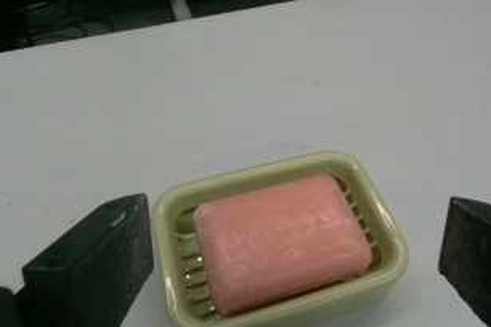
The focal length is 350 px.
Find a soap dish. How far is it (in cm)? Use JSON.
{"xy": [284, 310], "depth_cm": 15.6}
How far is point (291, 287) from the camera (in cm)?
15.7
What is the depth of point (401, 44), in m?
0.321
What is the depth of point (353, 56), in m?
0.308
